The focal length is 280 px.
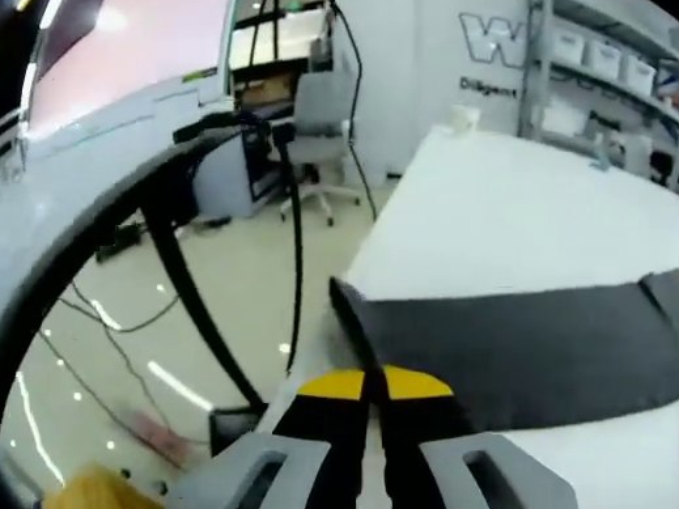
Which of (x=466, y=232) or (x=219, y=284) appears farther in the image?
(x=219, y=284)

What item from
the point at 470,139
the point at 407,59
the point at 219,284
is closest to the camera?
the point at 470,139

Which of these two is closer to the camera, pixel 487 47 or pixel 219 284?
pixel 219 284

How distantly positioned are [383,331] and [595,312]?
0.546ft

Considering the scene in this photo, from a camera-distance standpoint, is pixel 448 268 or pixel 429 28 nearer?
pixel 448 268

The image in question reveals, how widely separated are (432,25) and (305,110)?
118.9 centimetres

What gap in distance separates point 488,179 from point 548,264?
0.632ft

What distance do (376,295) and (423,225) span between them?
0.100 meters

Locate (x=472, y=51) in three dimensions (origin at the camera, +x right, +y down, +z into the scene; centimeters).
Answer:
(92.6, -149.0, 145.7)

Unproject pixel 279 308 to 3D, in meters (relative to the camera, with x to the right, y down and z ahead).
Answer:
(-0.243, 0.213, 1.082)

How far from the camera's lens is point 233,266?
1303 mm

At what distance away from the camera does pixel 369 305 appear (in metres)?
0.174

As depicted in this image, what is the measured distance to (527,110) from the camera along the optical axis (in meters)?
1.432

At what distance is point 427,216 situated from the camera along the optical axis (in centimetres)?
26.1

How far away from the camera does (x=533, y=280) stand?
6.97 inches

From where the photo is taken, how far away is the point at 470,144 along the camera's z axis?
0.501 m

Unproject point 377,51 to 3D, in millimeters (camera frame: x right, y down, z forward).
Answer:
(247, -1575, 1734)

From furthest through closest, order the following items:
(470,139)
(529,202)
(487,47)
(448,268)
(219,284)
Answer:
(487,47), (219,284), (470,139), (529,202), (448,268)

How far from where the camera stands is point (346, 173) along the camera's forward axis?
6.190 feet

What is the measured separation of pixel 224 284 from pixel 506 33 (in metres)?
2.424

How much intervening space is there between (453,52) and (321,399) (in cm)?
229.4

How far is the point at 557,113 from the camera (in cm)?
131.8

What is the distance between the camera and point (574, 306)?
0.148 m
